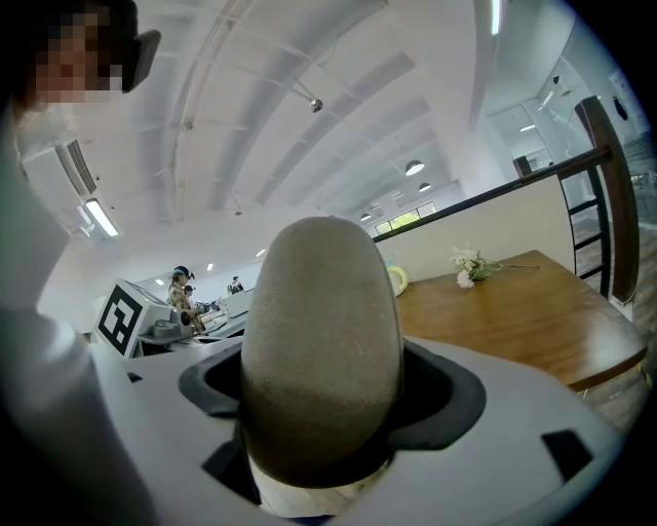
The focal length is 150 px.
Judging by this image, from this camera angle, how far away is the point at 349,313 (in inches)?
3.03

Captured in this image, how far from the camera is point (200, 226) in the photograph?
3.650 meters

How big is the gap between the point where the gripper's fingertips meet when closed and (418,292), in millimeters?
626

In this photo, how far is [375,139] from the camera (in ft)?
10.988

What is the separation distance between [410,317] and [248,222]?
5187mm

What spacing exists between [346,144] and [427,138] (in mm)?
2568

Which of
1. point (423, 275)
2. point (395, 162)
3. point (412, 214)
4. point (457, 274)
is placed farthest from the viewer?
point (412, 214)

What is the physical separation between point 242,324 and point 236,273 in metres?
3.760

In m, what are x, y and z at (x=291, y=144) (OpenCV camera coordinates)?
(-0.803, -2.582, 2.930)

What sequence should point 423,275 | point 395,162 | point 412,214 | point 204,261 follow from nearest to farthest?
1. point 423,275
2. point 204,261
3. point 395,162
4. point 412,214

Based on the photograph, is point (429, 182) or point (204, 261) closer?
point (204, 261)

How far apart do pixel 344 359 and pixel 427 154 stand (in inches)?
250.21

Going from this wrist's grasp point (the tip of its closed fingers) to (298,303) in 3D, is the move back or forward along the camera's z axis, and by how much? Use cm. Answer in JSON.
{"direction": "back", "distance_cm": 3.1}

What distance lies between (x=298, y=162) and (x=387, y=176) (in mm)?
3412

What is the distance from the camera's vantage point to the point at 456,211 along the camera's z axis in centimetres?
55.8

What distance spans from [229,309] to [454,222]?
2.176 meters

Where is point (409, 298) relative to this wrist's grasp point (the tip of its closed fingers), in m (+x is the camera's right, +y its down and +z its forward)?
(0.340, 0.102, 0.472)

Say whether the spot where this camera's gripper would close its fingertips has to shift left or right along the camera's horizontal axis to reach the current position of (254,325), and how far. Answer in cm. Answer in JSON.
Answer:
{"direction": "left", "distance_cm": 3.0}

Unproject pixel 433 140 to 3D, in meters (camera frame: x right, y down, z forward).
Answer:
(3.266, -3.688, 3.476)

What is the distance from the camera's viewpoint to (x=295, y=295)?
7.6 cm

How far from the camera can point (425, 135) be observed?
327.4cm

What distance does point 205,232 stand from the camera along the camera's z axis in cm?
376.1

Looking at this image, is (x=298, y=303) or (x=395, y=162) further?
(x=395, y=162)

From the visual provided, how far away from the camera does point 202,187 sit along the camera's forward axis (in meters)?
2.739

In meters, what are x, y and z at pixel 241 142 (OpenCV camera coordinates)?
(-1.599, -2.215, 2.268)

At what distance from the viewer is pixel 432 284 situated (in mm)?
597
